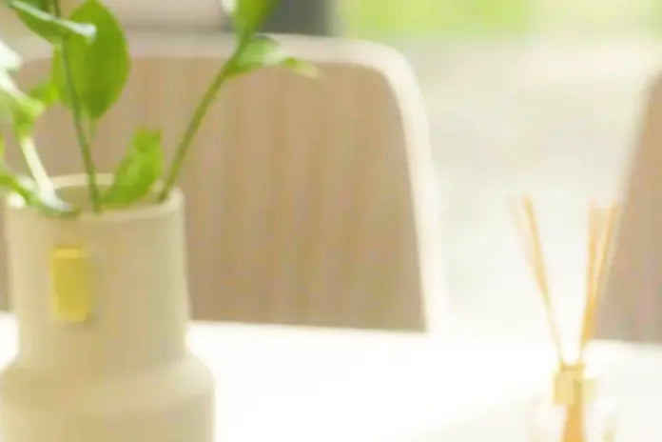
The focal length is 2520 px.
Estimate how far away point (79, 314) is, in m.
1.429
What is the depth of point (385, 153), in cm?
220.3
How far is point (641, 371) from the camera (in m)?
1.865
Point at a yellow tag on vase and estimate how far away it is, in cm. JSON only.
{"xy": [70, 285], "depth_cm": 142.3}
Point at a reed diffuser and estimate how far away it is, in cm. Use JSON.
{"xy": [576, 394], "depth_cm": 153.8}
